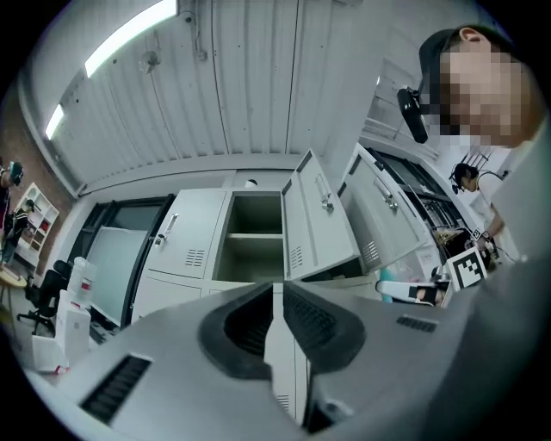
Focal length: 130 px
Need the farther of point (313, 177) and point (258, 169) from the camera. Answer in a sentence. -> Between point (313, 177) and point (258, 169), the more distant from the lens is point (258, 169).
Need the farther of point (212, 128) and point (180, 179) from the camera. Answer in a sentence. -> Between point (212, 128) and point (180, 179), the more distant from the lens is point (180, 179).
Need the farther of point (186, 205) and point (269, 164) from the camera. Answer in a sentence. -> Between point (186, 205) and point (269, 164), the more distant from the lens is point (269, 164).
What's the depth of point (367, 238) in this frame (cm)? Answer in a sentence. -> The camera is separated from point (367, 238) by 42 cm.
